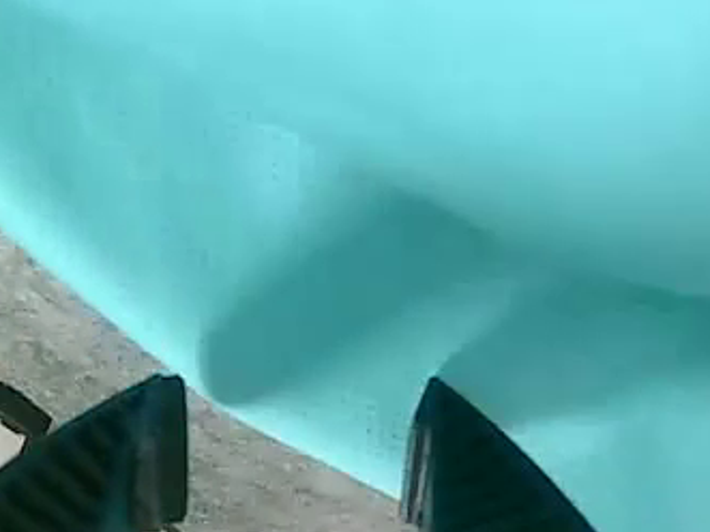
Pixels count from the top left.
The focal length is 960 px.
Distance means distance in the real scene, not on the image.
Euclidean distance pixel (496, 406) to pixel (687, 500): 30 mm.
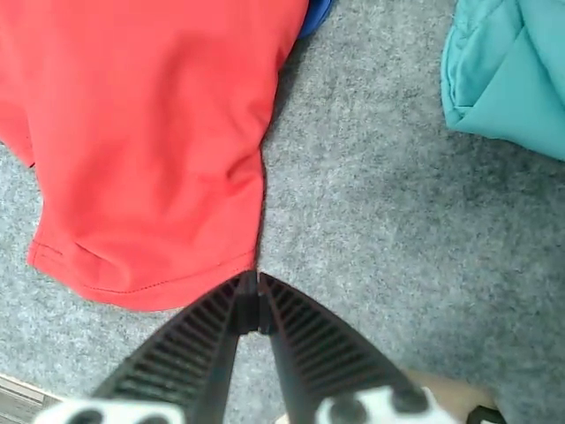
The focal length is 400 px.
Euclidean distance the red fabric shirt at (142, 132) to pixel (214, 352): 144 mm.
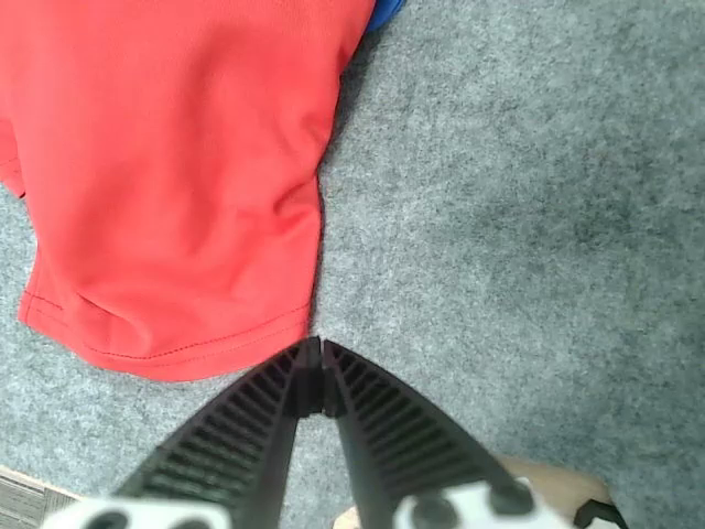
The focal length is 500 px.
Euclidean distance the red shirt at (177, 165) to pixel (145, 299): 69 mm.
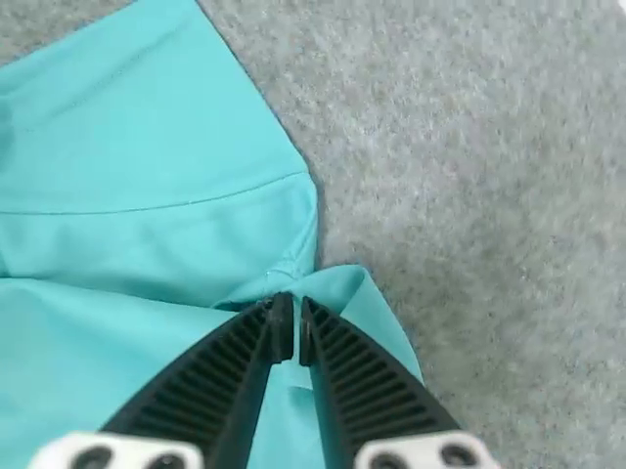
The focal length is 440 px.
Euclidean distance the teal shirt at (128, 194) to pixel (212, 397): 128 mm.
